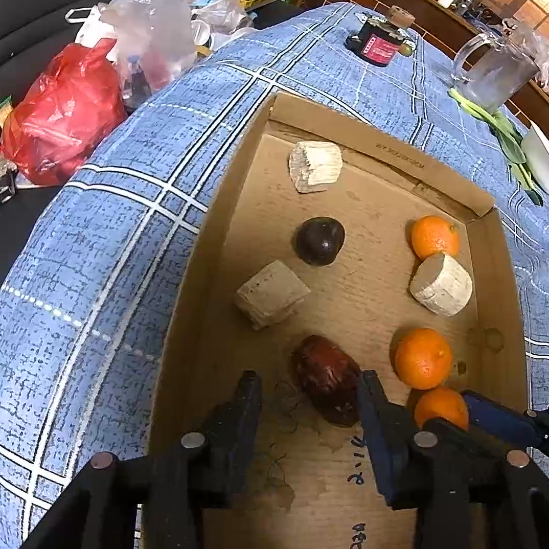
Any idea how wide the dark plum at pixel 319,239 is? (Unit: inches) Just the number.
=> 1.0
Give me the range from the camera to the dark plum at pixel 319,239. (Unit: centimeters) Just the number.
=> 15.8
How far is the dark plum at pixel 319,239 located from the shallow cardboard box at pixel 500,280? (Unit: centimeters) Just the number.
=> 15.5
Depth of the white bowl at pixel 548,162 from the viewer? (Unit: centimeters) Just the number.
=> 34.7
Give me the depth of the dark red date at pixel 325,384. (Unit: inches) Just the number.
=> 5.2
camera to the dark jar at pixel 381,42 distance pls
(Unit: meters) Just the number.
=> 0.291
